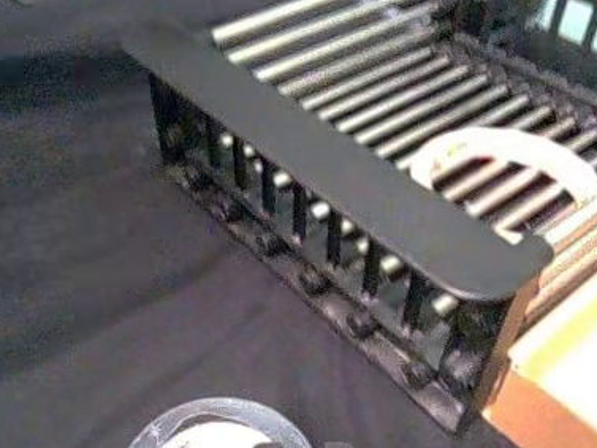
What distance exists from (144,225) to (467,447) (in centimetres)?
19.1

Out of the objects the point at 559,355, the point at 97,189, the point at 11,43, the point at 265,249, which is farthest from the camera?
the point at 11,43

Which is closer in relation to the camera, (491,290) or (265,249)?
(491,290)

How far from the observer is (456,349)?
22.5 cm

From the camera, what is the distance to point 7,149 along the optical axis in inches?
14.84

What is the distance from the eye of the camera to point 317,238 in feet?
0.950

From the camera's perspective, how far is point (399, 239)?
189 mm

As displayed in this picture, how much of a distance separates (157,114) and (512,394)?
0.222 metres

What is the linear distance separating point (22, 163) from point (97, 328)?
14.4 cm

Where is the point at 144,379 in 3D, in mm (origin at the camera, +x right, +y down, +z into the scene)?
(-64, 64, 252)

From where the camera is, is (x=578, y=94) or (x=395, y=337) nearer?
(x=395, y=337)

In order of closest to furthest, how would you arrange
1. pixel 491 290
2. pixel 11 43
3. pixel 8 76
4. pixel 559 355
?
pixel 491 290 < pixel 559 355 < pixel 8 76 < pixel 11 43

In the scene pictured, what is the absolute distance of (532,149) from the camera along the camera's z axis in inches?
13.12

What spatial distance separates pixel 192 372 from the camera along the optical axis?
25.5cm

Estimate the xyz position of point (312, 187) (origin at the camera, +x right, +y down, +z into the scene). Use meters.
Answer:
(0.005, -0.012, 0.209)

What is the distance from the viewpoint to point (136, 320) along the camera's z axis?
0.906 feet

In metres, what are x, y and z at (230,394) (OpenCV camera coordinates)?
(-0.028, 0.069, 0.247)

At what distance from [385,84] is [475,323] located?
0.237 m

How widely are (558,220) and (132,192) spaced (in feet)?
0.737

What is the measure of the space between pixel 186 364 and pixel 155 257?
0.069 m

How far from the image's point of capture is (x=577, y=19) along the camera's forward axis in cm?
49.1

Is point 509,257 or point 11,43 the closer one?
point 509,257

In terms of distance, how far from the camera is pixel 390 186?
0.208 metres
